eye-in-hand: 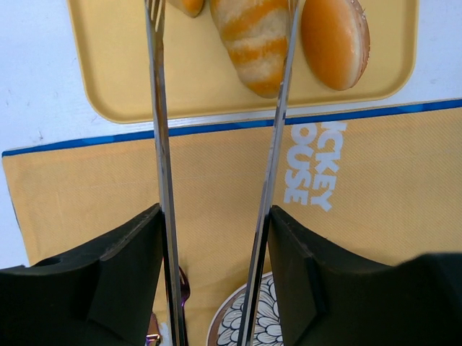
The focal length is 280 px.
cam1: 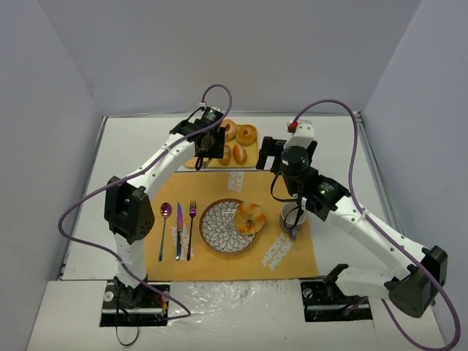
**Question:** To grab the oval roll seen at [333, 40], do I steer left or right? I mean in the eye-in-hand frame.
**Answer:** right

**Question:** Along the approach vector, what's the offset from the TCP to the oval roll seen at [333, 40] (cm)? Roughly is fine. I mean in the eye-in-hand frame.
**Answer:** 14

